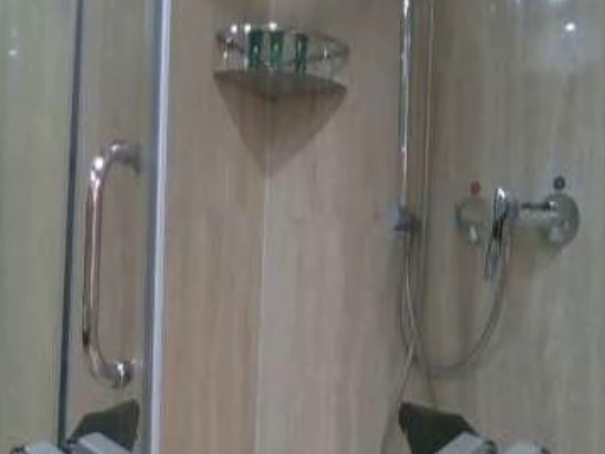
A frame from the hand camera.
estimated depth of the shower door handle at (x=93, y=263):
16.7 inches.
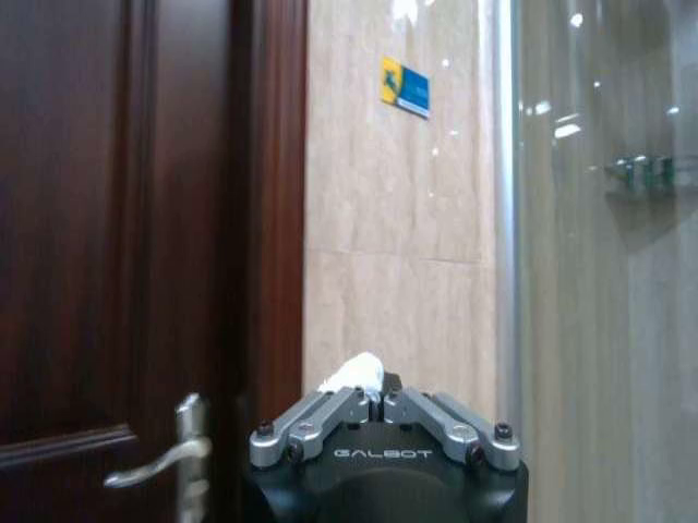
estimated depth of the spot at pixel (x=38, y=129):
16.4 inches.
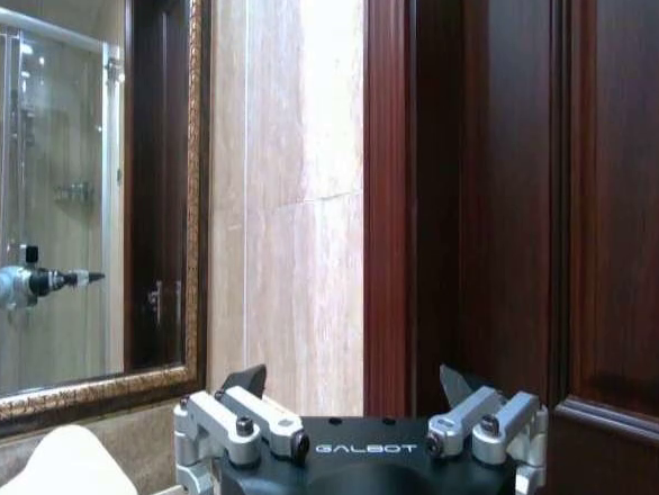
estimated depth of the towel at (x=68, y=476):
19.1 inches.
